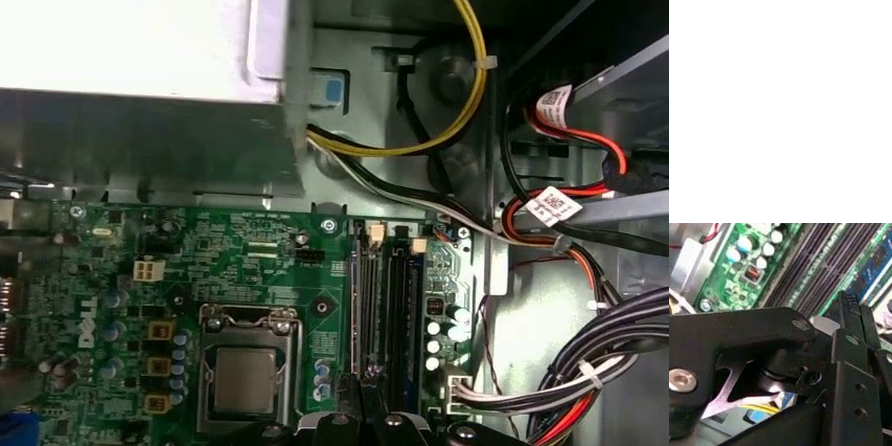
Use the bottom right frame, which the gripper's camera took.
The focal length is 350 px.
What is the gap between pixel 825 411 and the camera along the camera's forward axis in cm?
8.7

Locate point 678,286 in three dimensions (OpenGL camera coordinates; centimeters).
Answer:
(-6.4, 3.1, -23.4)

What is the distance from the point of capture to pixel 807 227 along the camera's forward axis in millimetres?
190

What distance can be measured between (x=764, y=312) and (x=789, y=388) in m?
0.026

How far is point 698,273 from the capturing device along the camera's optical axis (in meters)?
0.231

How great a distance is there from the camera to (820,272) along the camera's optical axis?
0.667 ft

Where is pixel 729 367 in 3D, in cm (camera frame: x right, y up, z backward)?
(-1.4, -0.9, -10.0)

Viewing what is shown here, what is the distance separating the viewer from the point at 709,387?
0.260ft

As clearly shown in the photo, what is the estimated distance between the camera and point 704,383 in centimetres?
7.9

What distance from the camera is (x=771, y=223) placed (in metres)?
0.176

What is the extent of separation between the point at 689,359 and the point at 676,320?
0.050 feet

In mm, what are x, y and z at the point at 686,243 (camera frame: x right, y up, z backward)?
(-55, 55, -218)

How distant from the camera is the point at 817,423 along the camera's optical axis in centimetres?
8.5

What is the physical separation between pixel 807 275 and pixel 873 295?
4.1 centimetres

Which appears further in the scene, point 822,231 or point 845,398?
point 822,231

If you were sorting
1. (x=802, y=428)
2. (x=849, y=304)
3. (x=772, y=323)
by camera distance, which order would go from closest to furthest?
(x=802, y=428), (x=772, y=323), (x=849, y=304)

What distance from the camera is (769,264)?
8.06 inches

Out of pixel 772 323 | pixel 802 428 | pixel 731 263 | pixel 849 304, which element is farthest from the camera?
pixel 731 263

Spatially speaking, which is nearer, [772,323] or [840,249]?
[772,323]

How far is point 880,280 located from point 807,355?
107 mm

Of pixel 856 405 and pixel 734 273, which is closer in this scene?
pixel 856 405

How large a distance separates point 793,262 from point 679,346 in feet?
0.419
